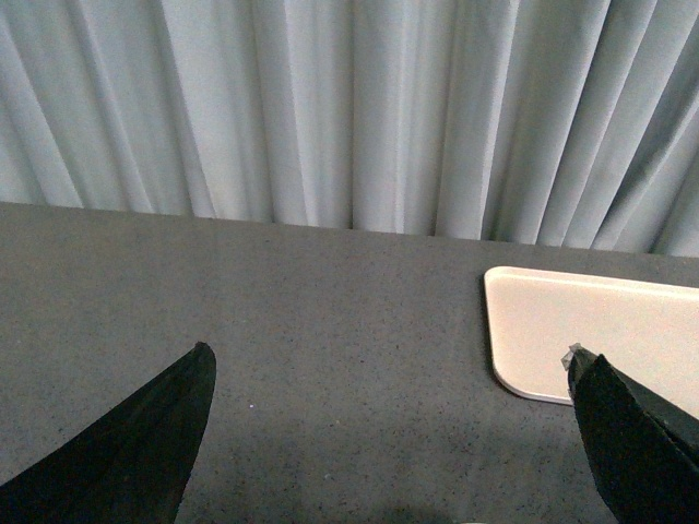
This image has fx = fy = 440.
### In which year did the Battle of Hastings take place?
The Battle of Hastings took place in 1066.

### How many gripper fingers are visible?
There are two gripper fingers visible.

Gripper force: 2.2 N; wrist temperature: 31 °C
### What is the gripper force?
The gripper force is 2.2 N.

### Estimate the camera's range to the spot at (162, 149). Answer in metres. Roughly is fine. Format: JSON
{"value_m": 0.68}

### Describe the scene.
A dark grey, speckled surface stretches out in front of a pleated, light-coloured curtain. A pale, peach-coloured tray with rounded corners lies on the right, partly out of view. Black gripper fingers reach in from both sides, and a sliver of something white shows at the bottom edge.

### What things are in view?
Pale tray, dark grey table, light grey curtain, black gripper fingers

